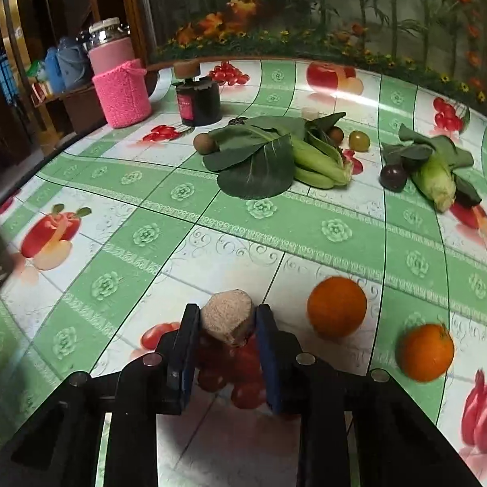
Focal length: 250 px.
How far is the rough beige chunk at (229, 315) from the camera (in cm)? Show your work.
Actual span ≈ 2.6 cm
Edge pixels: (214, 337), (246, 293)
Span in the image = √((246 − 214)² + (337 − 293)²) = 54 px
Distance = focal length × actual span ÷ span in the image = 250 × 2.6 ÷ 54 = 12.0 cm
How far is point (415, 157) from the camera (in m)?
0.16
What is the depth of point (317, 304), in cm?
11.1
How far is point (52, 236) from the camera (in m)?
0.19
